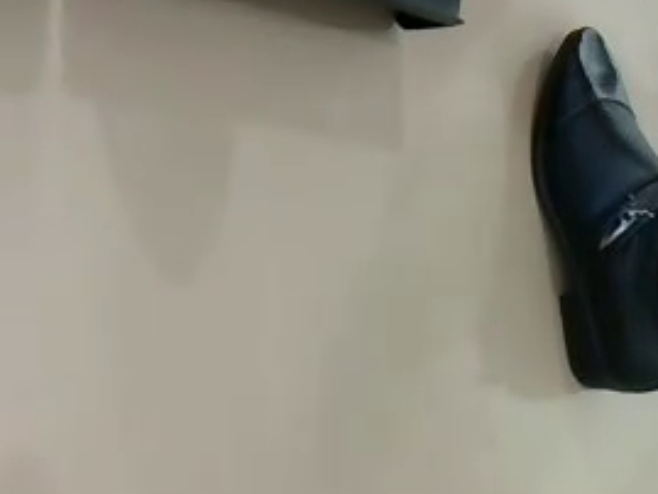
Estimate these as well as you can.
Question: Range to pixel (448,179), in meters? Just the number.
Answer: 0.571

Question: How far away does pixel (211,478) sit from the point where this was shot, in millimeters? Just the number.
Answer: 441

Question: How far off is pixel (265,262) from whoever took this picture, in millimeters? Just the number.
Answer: 480

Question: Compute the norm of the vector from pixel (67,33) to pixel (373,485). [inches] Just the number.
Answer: 11.8

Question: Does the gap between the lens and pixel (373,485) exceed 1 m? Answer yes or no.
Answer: no

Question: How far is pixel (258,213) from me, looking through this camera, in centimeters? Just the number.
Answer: 48.2

